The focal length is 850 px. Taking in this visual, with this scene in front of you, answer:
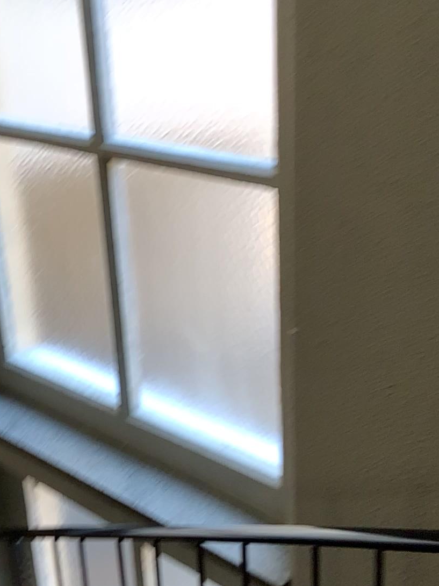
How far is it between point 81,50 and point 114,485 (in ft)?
4.15

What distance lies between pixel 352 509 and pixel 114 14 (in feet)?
4.59

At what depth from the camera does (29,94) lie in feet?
8.73

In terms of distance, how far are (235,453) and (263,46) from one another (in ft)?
4.21

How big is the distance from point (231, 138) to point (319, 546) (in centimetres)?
97

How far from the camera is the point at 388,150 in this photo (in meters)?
1.53

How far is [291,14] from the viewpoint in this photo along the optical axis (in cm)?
162

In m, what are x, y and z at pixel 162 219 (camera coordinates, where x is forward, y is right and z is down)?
(2.36, -0.16, -0.20)

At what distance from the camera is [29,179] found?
2.80 m

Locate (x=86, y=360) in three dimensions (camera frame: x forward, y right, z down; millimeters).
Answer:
(3046, -476, 242)

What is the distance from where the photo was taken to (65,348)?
3154mm

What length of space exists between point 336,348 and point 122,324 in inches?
39.3

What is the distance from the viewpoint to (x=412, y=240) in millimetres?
1558

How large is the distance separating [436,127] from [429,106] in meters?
0.04

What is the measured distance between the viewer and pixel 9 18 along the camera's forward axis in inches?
105

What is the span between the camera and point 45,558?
264 centimetres

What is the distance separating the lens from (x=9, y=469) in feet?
10.0

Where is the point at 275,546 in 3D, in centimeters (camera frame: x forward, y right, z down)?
(206, 13, 61)
